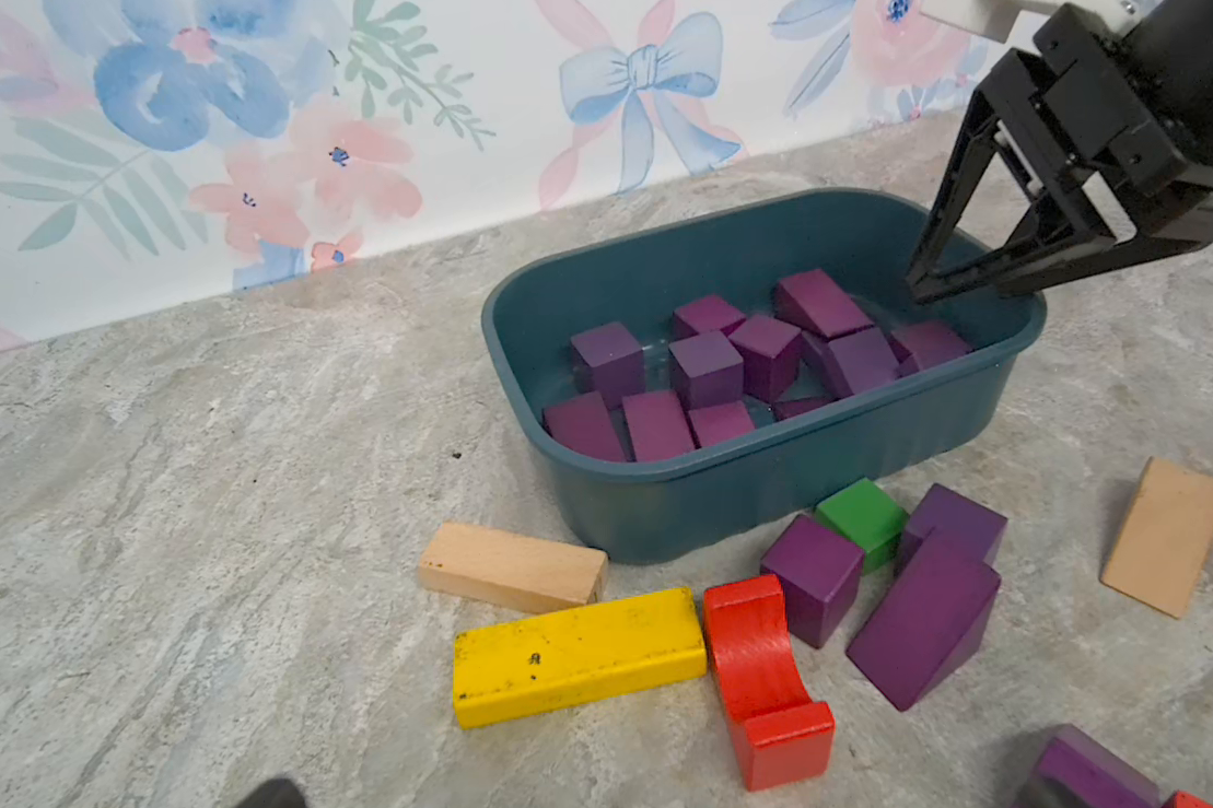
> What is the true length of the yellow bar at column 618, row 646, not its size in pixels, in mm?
89 mm
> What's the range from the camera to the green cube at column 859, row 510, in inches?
12.1 in
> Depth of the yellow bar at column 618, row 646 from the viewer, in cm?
26.5 cm
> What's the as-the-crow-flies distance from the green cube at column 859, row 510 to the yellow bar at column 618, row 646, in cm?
11.4 cm
